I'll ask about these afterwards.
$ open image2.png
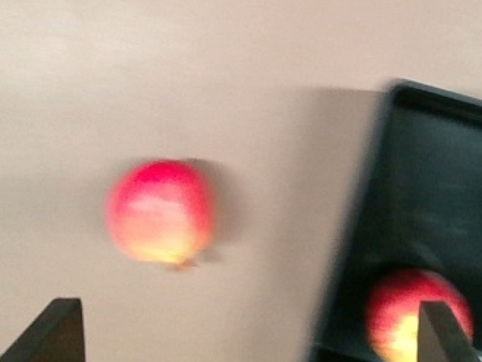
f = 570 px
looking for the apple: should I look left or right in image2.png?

left

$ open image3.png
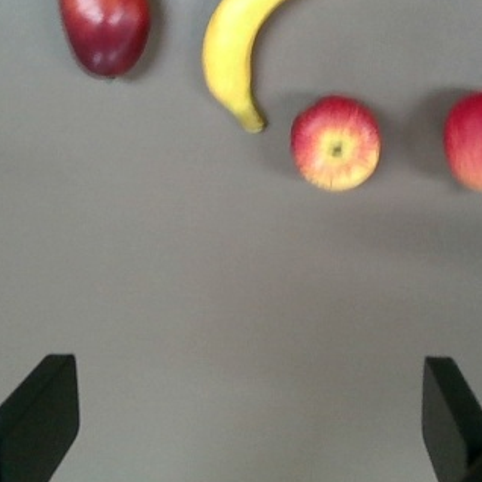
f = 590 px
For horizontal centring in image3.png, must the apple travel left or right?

left

